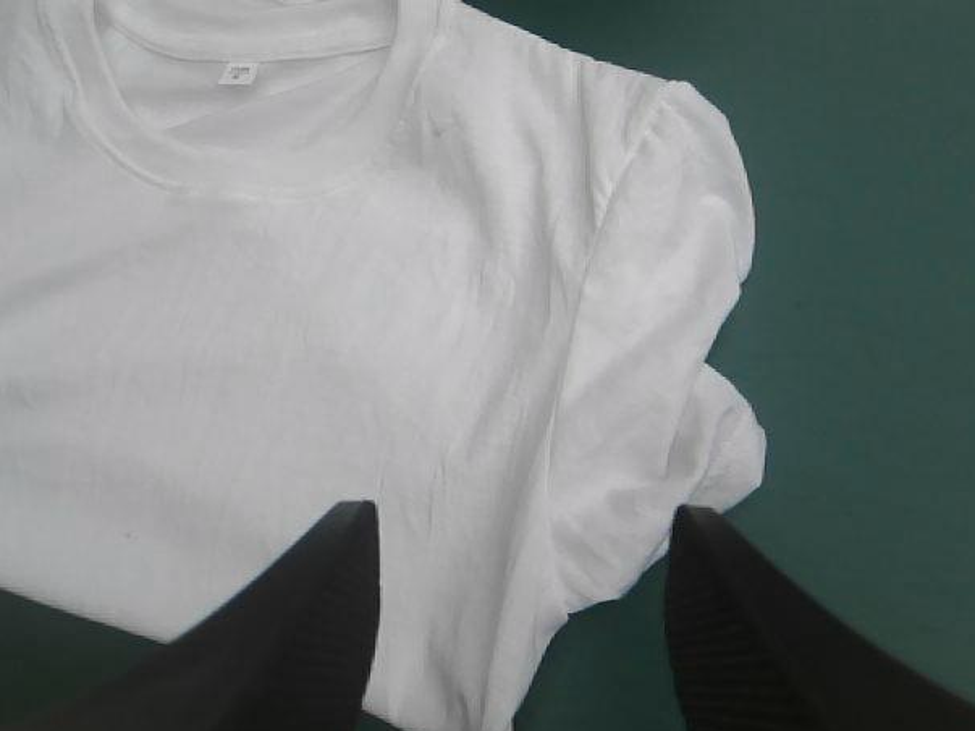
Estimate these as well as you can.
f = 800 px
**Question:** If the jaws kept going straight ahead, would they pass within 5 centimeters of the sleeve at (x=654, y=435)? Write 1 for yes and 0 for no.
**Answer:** 0

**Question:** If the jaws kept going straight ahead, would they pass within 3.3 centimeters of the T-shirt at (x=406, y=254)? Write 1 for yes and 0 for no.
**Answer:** 0

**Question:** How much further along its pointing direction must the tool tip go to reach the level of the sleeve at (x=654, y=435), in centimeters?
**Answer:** 17.0 centimeters

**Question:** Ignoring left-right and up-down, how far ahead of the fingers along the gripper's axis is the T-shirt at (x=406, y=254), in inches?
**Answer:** 9.2 inches

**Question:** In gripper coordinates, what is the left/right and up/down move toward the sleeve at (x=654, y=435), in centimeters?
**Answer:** right: 5.1 centimeters; down: 6.5 centimeters

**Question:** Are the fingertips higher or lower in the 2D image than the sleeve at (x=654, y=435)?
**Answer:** lower

